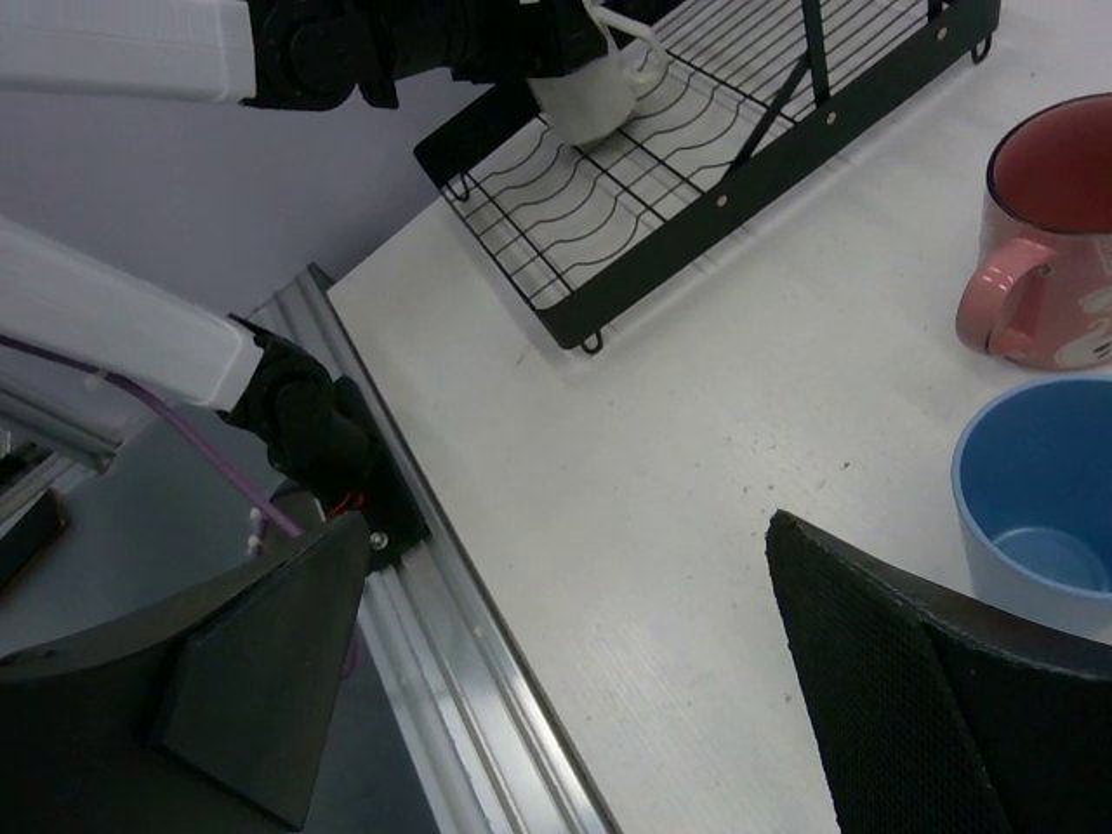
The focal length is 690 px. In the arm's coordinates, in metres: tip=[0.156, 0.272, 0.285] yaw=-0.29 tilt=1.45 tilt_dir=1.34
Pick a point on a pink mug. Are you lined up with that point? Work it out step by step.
Pink mug: pixel (1036, 303)
Going straight down, the gripper lands at: (778, 710)
Gap right in the image ≈ 0.163 m
Gap up in the image ≈ 0.166 m
Image right, in the arm's axes = (cos(yaw), sin(yaw)) = (cos(-0.29), sin(-0.29)) = (0.958, -0.286)
Image up, in the arm's axes = (-sin(yaw), cos(yaw)) = (0.286, 0.958)
Move = gap right · image right + gap up · image up = 0.163 · (0.958, -0.286) + 0.166 · (0.286, 0.958) = (0.204, 0.112) m
Target = tip + move = (0.156, 0.272) + (0.204, 0.112) = (0.360, 0.384) m
Length of the move = √(0.204² + 0.112²) = 0.233 m
Lined up (within 0.02 m)? 0.233 ≥ 0.02, so no
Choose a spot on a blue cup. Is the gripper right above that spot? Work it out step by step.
Blue cup: pixel (1032, 456)
Going straight down, the gripper lands at: (778, 710)
Gap right in the image ≈ 0.134 m
Gap up in the image ≈ 0.081 m
Image right, in the arm's axes = (cos(yaw), sin(yaw)) = (cos(-0.29), sin(-0.29)) = (0.958, -0.286)
Image up, in the arm's axes = (-sin(yaw), cos(yaw)) = (0.286, 0.958)
Move = gap right · image right + gap up · image up = 0.134 · (0.958, -0.286) + 0.081 · (0.286, 0.958) = (0.152, 0.039) m
Target = tip + move = (0.156, 0.272) + (0.152, 0.039) = (0.308, 0.311) m
Length of the move = √(0.152² + 0.039²) = 0.157 m
Lined up (within 0.02 m)? 0.157 ≥ 0.02, so no
